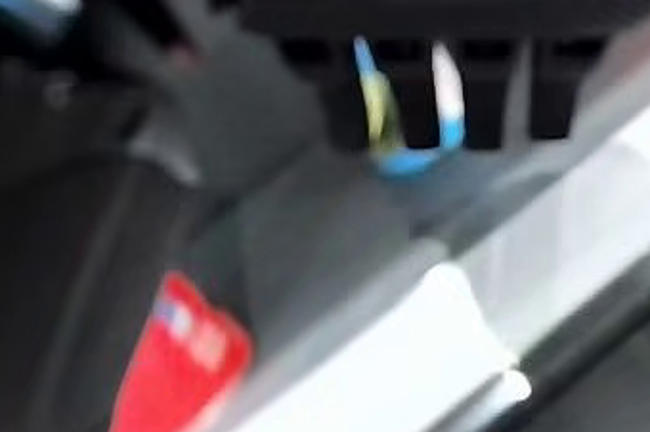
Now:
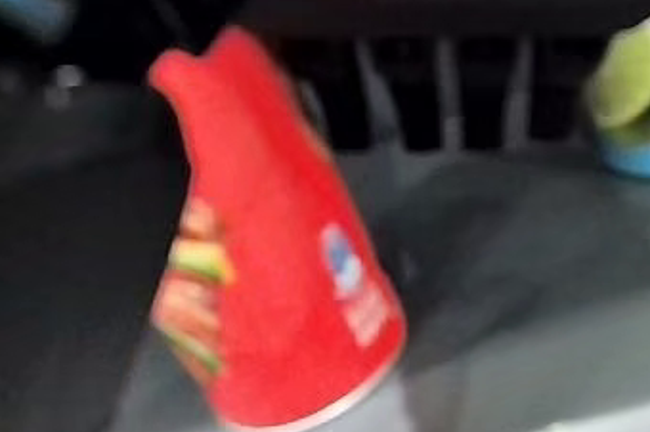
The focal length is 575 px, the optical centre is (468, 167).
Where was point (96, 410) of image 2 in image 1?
on the gripper
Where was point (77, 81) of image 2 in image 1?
on the gripper
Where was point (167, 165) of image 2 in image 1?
on the gripper
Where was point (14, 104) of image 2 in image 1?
on the gripper
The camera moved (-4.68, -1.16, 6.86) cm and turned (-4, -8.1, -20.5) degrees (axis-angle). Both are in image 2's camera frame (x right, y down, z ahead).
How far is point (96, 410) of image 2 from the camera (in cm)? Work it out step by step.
Match in image 1: it moves with the camera, so can't triangulate
Estimated depth: about 7.0 cm
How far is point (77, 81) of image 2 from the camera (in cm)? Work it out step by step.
Match in image 1: it moves with the camera, so can't triangulate
Estimated depth: about 5.5 cm
